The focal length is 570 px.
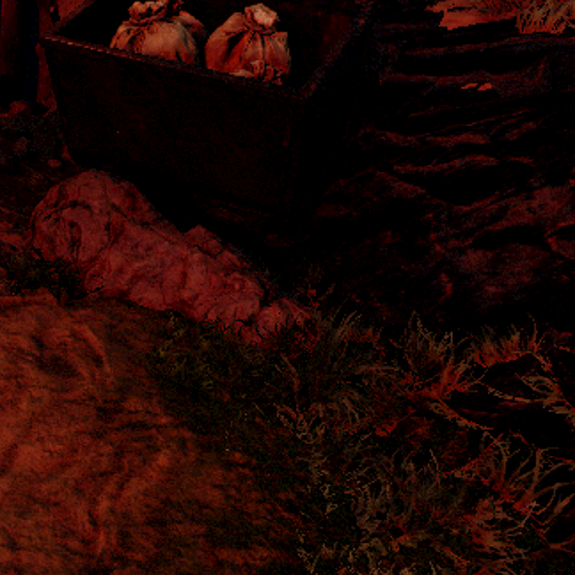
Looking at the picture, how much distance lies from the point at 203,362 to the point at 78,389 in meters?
0.55

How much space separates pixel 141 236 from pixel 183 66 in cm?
84

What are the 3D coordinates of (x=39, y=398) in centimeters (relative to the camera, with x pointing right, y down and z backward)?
(-101, 45, -213)

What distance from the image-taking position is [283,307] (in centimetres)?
302

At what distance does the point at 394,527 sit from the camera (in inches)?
81.1

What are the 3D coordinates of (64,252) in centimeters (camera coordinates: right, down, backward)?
(-119, -18, -292)

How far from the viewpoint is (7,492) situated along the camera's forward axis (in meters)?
1.74

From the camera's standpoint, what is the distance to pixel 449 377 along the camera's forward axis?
2.59m

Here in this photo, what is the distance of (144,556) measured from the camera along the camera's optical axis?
164 cm

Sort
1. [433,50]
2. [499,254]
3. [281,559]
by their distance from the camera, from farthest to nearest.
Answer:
1. [433,50]
2. [499,254]
3. [281,559]

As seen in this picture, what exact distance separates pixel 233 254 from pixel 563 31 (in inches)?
98.5

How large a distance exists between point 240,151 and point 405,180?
101cm

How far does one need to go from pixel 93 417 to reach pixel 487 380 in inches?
66.1

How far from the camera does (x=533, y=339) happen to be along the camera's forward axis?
102 inches

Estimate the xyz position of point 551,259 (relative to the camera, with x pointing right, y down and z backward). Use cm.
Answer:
(113, -9, -283)

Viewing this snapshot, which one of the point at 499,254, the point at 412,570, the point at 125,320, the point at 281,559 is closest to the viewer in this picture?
the point at 281,559

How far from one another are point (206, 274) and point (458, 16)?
2.86 m

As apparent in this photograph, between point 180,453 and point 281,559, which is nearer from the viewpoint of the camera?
point 281,559

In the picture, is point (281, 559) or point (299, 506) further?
point (299, 506)

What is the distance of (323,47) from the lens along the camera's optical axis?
3.58 meters

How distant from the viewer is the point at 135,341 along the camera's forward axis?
2.60 metres

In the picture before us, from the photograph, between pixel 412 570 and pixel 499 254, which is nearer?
pixel 412 570

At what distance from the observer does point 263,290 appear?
2.97 meters
